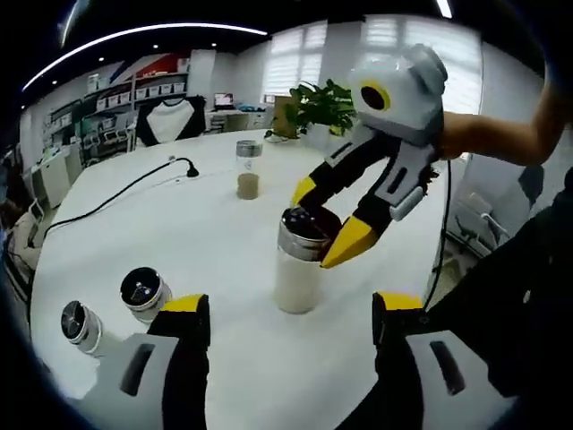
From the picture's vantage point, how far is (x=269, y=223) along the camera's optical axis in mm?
350

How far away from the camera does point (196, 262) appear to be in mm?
245

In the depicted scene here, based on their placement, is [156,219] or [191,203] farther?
[191,203]

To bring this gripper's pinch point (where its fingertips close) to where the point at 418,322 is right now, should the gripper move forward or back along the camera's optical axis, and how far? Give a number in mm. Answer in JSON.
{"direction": "back", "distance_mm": 58}

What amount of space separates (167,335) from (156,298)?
2.96 inches

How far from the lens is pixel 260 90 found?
11.727 ft

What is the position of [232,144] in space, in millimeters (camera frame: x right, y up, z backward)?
(-284, 323, -811)

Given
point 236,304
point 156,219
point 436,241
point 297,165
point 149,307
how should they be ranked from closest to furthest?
point 149,307 → point 236,304 → point 156,219 → point 436,241 → point 297,165

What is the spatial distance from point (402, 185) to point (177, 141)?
3.499ft

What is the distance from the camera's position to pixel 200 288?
0.697ft

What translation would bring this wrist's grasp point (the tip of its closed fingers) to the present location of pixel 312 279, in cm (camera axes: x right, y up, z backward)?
(2.1, -1.3, -4.9)

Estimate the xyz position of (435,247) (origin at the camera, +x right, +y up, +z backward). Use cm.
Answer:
(33.1, -7.9, -34.1)

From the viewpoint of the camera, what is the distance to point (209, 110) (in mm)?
2732

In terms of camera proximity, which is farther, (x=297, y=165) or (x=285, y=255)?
(x=297, y=165)

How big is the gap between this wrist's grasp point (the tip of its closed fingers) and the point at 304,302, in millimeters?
86

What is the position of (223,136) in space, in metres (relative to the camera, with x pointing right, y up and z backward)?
(-0.398, 0.441, -0.965)

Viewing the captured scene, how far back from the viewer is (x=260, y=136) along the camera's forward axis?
1018mm

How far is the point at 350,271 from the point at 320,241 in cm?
16.1

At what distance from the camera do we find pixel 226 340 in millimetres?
162

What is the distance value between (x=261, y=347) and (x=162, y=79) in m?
5.27

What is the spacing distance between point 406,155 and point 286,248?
0.13 m

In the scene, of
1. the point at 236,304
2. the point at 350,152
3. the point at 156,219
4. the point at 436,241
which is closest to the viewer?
the point at 350,152

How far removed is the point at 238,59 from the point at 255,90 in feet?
4.87

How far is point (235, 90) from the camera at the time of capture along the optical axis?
418.2 centimetres

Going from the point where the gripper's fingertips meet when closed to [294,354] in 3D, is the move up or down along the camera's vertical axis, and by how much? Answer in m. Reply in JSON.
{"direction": "down", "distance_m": 0.099}

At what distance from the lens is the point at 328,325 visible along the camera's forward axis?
0.638ft
